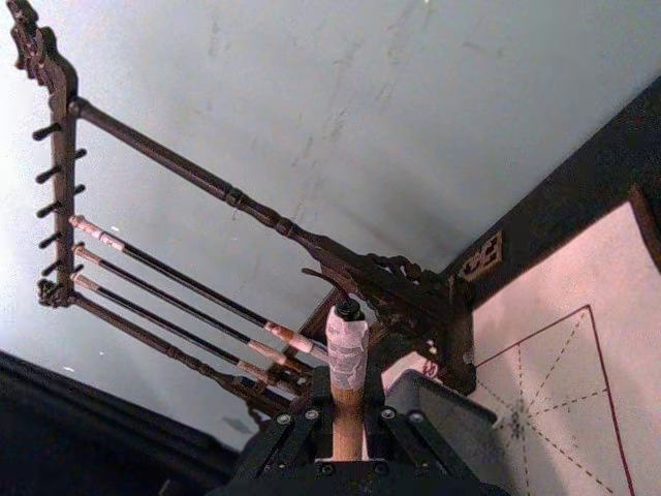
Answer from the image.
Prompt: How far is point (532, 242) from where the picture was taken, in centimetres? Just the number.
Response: 29.1

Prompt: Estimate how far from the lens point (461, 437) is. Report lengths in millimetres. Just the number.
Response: 210

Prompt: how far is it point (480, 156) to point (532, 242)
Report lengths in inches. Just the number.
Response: 3.3

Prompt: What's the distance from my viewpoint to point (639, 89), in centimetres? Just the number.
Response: 26.7

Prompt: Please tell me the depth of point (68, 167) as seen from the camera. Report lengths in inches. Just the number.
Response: 12.4

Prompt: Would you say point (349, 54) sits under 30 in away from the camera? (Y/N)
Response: Y

